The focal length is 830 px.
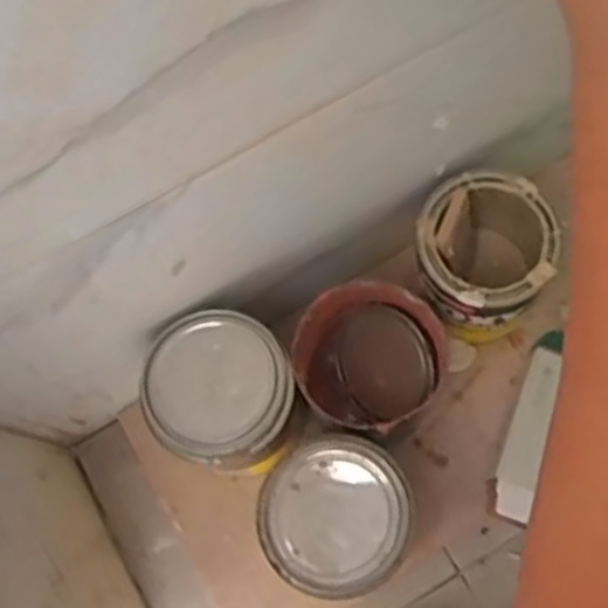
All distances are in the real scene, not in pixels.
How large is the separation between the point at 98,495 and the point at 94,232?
0.321 meters

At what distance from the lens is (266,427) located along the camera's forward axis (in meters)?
0.580

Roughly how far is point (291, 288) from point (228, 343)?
95 millimetres

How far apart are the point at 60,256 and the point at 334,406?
0.304 m

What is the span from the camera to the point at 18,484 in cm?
57.8

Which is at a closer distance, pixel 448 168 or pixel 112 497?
pixel 448 168

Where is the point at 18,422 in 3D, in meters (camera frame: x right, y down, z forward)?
(-0.204, 0.085, 0.618)

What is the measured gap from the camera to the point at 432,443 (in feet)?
2.248

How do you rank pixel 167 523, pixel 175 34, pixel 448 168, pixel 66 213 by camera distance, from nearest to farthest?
1. pixel 175 34
2. pixel 66 213
3. pixel 448 168
4. pixel 167 523

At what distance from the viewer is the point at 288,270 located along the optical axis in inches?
25.79

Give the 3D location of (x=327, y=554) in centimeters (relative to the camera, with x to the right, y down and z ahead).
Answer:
(1.6, 16.5, 55.2)

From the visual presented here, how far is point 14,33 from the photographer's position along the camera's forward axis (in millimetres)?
303

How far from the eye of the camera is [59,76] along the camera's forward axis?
332 millimetres

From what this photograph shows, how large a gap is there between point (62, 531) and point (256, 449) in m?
0.153

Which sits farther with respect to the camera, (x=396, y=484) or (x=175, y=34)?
(x=396, y=484)

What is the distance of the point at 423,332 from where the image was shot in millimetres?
634

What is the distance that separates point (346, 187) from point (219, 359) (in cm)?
17.0

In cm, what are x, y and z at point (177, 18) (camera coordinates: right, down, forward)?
(-5.1, -11.6, 34.1)

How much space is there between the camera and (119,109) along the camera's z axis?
0.372 metres

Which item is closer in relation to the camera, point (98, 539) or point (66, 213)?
point (66, 213)

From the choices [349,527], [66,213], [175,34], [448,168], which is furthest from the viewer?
[448,168]

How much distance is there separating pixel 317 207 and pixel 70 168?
0.919ft

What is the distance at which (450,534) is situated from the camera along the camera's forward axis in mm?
671
